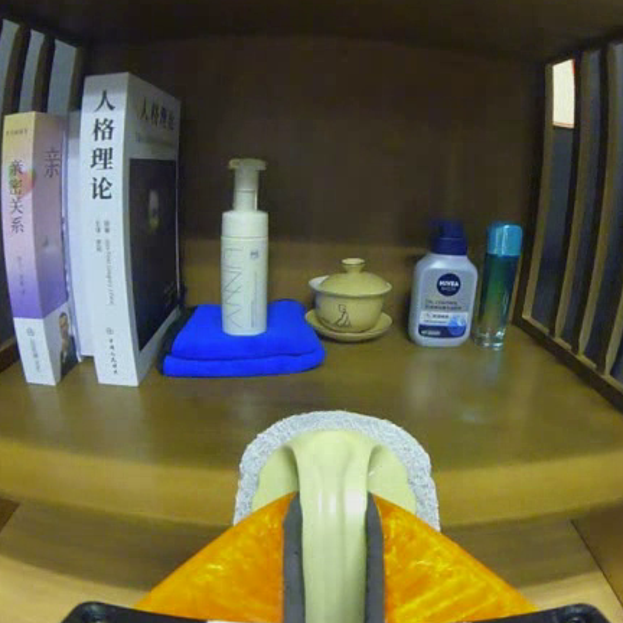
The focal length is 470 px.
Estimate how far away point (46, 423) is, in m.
0.271
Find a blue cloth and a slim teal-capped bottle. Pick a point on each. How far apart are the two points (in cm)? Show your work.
Blue cloth: pixel (281, 352), depth ≈ 38.5 cm
Slim teal-capped bottle: pixel (505, 232), depth ≈ 42.8 cm
Difference across the image ≈ 24.0 cm
Depth difference = 42.8 - 38.5 = 4.3 cm
Total distance = sqrt(difference across the image^2 + depth difference^2) = sqrt(24.0^2 + 4.3^2) = 24.4 cm
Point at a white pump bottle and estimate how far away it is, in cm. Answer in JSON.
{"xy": [242, 222], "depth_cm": 40.1}
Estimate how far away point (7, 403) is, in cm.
28.5
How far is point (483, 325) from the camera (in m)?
0.471
